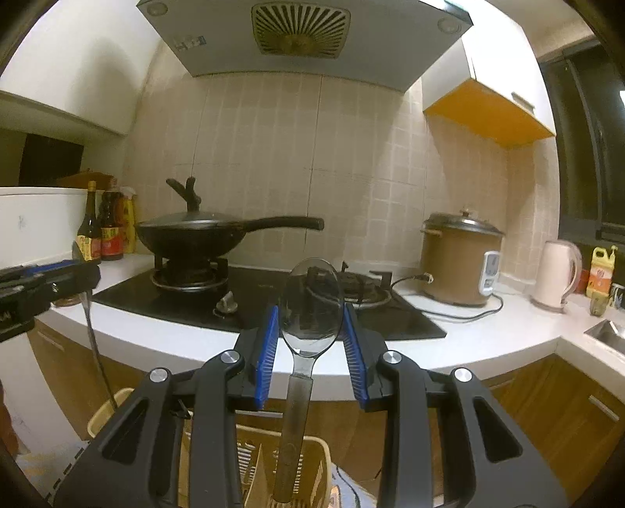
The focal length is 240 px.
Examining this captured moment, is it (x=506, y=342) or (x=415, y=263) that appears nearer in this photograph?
(x=506, y=342)

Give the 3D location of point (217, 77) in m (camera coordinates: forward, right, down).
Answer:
(0.720, -0.378, -0.714)

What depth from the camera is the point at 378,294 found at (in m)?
0.575

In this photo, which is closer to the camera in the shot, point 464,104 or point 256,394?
point 256,394

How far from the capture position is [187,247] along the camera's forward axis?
18.45 inches

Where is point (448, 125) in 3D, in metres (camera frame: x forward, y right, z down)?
(0.806, 0.592, -0.556)

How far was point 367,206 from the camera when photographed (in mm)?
847

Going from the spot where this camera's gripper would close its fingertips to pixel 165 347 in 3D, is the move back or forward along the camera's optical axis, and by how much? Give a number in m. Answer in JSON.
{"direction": "forward", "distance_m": 0.145}

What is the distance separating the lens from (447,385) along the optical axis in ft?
0.216

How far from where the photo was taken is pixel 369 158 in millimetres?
818

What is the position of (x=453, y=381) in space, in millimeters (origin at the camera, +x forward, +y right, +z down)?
(63, 49, 43)

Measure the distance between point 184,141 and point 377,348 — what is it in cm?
96.9

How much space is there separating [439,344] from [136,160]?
117.0 cm

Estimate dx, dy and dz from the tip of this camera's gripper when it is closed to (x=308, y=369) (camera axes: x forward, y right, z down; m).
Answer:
(-0.019, -0.003, 0.021)

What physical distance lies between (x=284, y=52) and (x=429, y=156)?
66.9cm

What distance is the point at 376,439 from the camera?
1.109 ft

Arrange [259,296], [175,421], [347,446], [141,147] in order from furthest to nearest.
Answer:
[141,147], [259,296], [347,446], [175,421]

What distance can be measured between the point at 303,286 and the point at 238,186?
0.777 metres

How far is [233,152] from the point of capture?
0.785 metres

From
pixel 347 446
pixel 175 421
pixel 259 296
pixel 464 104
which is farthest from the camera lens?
pixel 464 104

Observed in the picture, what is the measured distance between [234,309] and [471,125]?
44.51 inches

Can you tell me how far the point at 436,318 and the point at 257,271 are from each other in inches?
20.59

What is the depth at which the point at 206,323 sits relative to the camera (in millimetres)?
360

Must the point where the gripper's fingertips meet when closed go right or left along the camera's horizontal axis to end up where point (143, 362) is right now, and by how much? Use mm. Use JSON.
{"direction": "left", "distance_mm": 248}

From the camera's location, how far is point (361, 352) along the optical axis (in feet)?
0.274

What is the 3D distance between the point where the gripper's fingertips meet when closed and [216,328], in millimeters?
285

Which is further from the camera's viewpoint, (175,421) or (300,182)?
(300,182)
